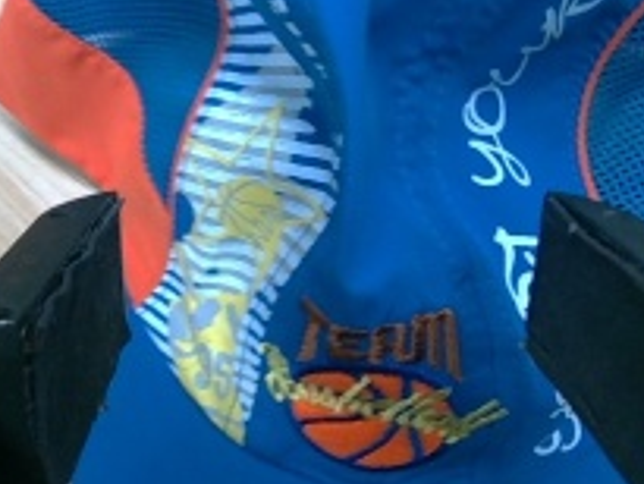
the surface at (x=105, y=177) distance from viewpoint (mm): 188
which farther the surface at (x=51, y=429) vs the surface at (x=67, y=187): surface at (x=67, y=187)
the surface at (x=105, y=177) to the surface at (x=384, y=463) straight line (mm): 107
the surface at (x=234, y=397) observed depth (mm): 143
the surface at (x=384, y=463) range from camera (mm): 140
